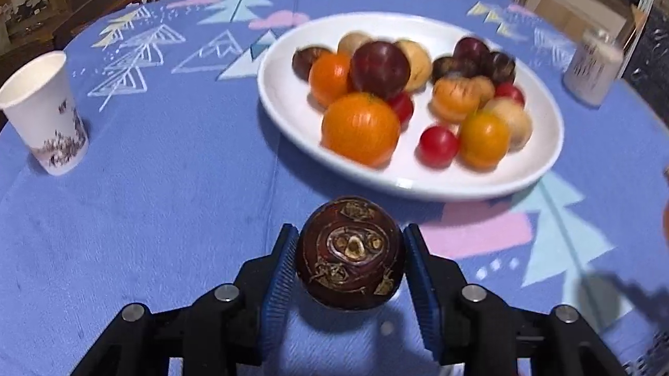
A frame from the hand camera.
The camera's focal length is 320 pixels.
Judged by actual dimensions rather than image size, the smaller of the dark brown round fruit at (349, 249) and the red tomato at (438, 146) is the red tomato.
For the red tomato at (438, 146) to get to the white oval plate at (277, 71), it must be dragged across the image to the left.
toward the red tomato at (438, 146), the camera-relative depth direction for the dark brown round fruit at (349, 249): farther
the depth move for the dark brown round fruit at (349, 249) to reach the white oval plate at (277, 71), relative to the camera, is farther
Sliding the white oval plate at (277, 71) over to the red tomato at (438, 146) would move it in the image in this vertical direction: down.
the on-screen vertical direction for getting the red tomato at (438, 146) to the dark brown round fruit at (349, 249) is down
